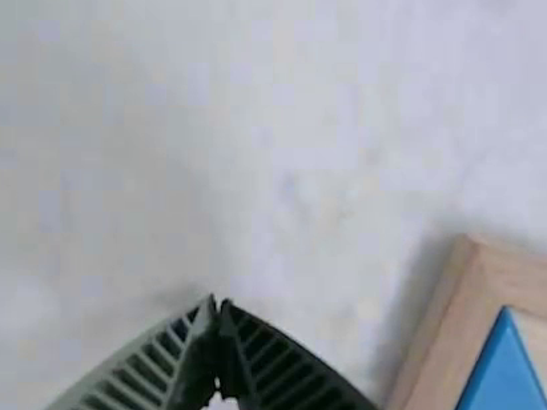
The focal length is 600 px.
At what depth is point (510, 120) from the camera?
115 millimetres

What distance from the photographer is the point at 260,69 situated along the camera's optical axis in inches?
4.39

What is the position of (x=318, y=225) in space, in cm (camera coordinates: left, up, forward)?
(-0.9, -0.4, 11.9)

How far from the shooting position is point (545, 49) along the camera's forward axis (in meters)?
0.113

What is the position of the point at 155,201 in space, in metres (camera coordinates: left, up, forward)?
(0.023, 0.001, 0.117)

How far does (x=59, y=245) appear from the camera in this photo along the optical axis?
11.8cm

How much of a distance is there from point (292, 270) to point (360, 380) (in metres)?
0.028

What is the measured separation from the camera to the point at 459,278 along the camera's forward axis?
120 millimetres

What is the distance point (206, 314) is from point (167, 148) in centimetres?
3.3

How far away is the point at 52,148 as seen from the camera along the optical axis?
0.113m

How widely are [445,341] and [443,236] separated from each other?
0.022 metres

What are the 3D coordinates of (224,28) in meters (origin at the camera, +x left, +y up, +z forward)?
(0.009, 0.032, 0.109)

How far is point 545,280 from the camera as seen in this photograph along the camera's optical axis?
120 mm

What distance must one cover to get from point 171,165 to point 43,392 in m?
0.056

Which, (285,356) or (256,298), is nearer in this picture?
(285,356)

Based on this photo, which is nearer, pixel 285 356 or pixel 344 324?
pixel 285 356

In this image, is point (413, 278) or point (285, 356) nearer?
point (285, 356)

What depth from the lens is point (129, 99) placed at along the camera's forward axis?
11.2cm

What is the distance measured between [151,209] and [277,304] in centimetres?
3.2

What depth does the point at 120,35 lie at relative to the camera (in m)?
0.109
